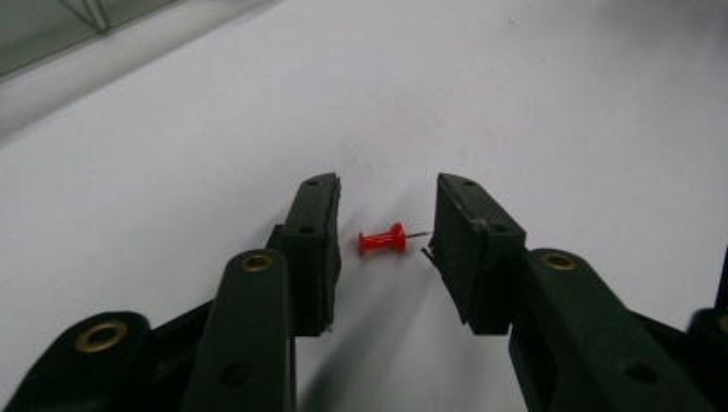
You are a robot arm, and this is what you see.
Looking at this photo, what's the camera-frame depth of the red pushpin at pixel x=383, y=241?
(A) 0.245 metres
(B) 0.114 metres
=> B
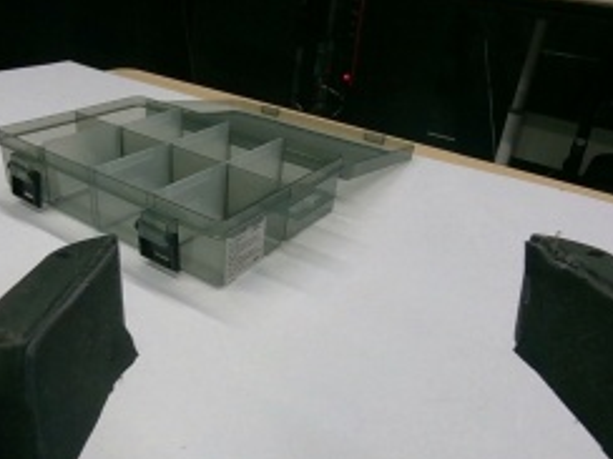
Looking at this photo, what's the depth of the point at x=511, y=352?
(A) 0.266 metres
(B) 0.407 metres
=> A
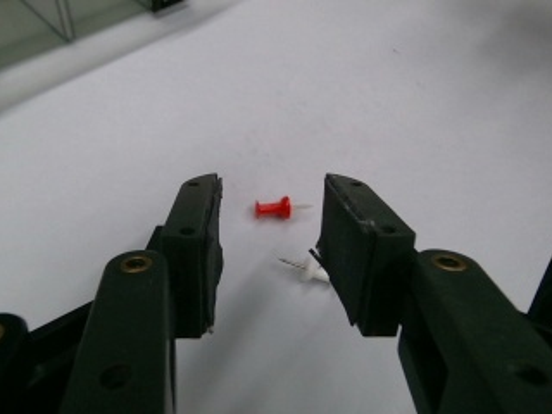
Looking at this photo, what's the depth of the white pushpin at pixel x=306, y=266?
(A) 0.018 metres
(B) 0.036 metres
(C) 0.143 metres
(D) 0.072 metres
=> C
